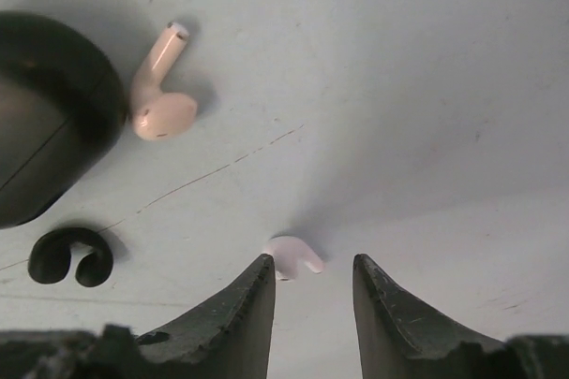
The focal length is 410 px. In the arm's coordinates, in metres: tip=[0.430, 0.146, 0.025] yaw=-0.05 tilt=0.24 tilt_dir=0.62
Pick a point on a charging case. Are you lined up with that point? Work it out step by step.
Charging case: pixel (19, 93)
Where the gripper would land: (303, 224)
Offset right in the picture ≈ -0.064 m
Offset up in the picture ≈ 0.075 m
Picture right, in the arm's axes = (cos(yaw), sin(yaw)) = (cos(-0.05), sin(-0.05)) = (0.999, -0.050)
Picture up, in the arm's axes = (-sin(yaw), cos(yaw)) = (0.050, 0.999)
Move = offset right · picture right + offset up · picture up = -0.064 · (0.999, -0.050) + 0.075 · (0.050, 0.999) = (-0.060, 0.078) m
New position = tip + move = (0.430, 0.146) + (-0.060, 0.078) = (0.370, 0.224) m
Length of the move = √((-0.060)² + 0.078²) = 0.098 m
Lined up (within 0.02 m)? 0.098 ≥ 0.02, so no
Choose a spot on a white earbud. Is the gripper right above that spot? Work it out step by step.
White earbud: pixel (289, 251)
Where the gripper would land: (303, 224)
Offset right in the picture ≈ -0.006 m
Offset up in the picture ≈ -0.011 m
Picture right, in the arm's axes = (cos(yaw), sin(yaw)) = (cos(-0.05), sin(-0.05)) = (0.999, -0.050)
Picture up, in the arm's axes = (-sin(yaw), cos(yaw)) = (0.050, 0.999)
Move = offset right · picture right + offset up · picture up = -0.006 · (0.999, -0.050) + (-0.011) · (0.050, 0.999) = (-0.007, -0.011) m
New position = tip + move = (0.430, 0.146) + (-0.007, -0.011) = (0.423, 0.135) m
Length of the move = √((-0.007)² + (-0.011)²) = 0.013 m
Lined up (within 0.02 m)? 0.013 < 0.02, so yes
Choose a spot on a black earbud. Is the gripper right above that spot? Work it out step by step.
Black earbud: pixel (49, 258)
Where the gripper would land: (303, 224)
Offset right in the picture ≈ -0.089 m
Offset up in the picture ≈ 0.011 m (measured parallel to the ground, though from here the point appears below the landing spot)
Picture right, in the arm's axes = (cos(yaw), sin(yaw)) = (cos(-0.05), sin(-0.05)) = (0.999, -0.050)
Picture up, in the arm's axes = (-sin(yaw), cos(yaw)) = (0.050, 0.999)
Move = offset right · picture right + offset up · picture up = -0.089 · (0.999, -0.050) + 0.011 · (0.050, 0.999) = (-0.088, 0.015) m
New position = tip + move = (0.430, 0.146) + (-0.088, 0.015) = (0.342, 0.161) m
Length of the move = √((-0.088)² + 0.015²) = 0.089 m
Lined up (within 0.02 m)? 0.089 ≥ 0.02, so no
